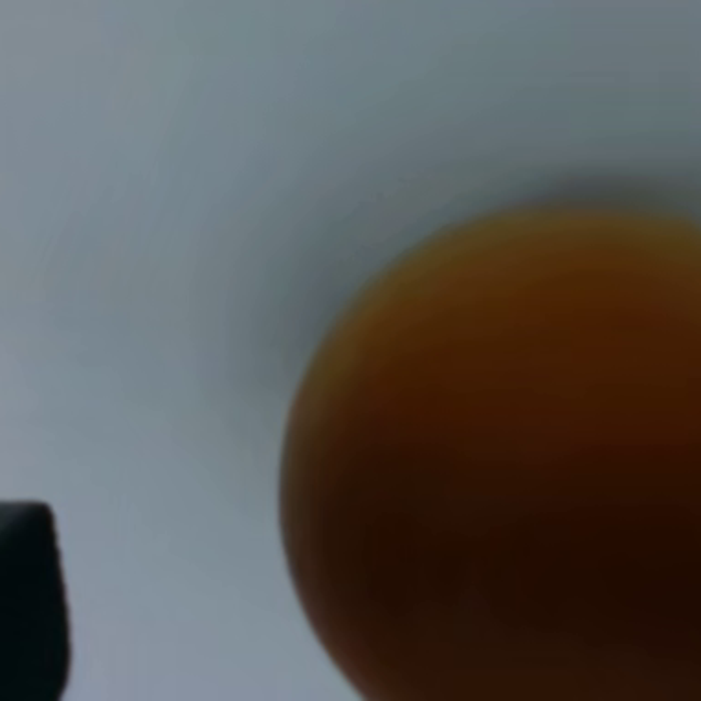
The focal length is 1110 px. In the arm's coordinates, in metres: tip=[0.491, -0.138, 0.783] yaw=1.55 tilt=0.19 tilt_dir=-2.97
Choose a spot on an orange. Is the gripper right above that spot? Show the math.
Orange: pixel (569, 461)
Going straight down, the gripper lands at: (480, 539)
Gap right in the image ≈ 0.009 m
Gap up in the image ≈ 0.008 m
Image right, in the arm's axes = (cos(yaw), sin(yaw)) = (cos(1.55), sin(1.55)) = (0.021, 1.000)
Image up, in the arm's axes = (-sin(yaw), cos(yaw)) = (-1.000, 0.021)
Move = gap right · image right + gap up · image up = 0.009 · (0.021, 1.000) + 0.008 · (-1.000, 0.021) = (-0.008, 0.009) m
New position = tip + move = (0.491, -0.138) + (-0.008, 0.009) = (0.483, -0.129) m
Distance to move = √((-0.008)² + 0.009²) = 0.012 m
Lined up (within 0.02 m)? 0.012 < 0.02, so yes
